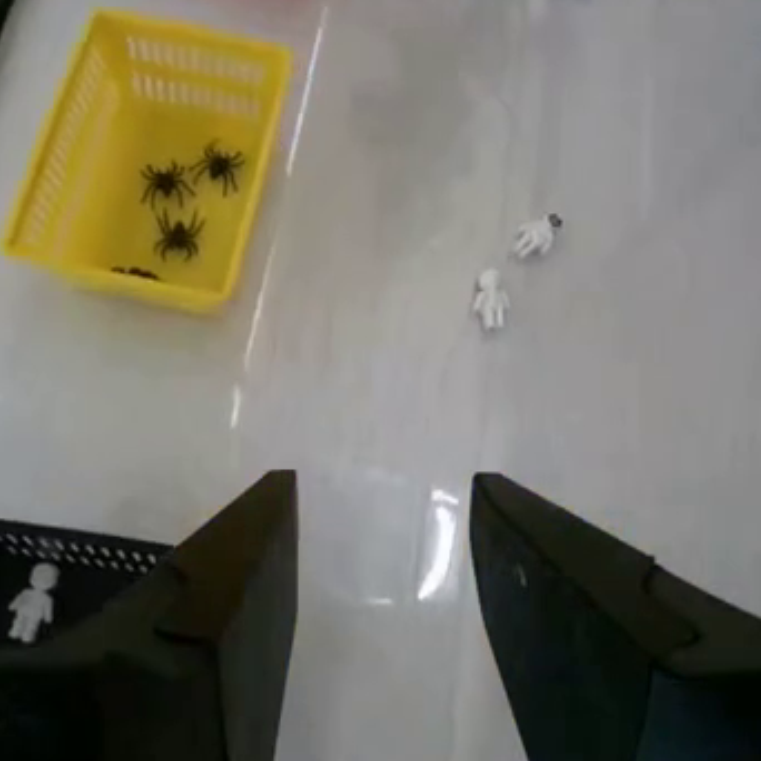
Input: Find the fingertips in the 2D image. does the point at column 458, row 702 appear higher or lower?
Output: lower
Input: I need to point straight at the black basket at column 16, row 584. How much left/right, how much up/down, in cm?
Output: left by 15.5, then down by 15.1
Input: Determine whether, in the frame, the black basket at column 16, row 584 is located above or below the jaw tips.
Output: below
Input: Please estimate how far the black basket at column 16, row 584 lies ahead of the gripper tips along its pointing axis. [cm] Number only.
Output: 18.7
